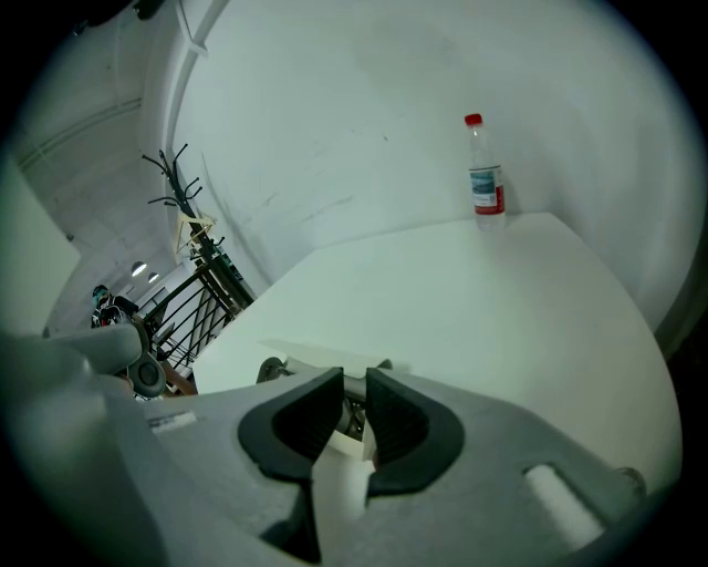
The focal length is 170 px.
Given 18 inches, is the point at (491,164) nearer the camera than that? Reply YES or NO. YES
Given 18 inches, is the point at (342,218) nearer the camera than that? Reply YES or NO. NO
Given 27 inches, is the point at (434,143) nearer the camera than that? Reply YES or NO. YES
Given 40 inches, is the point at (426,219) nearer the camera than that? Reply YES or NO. YES
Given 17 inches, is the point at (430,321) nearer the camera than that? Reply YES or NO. YES
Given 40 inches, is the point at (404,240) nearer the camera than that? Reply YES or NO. YES
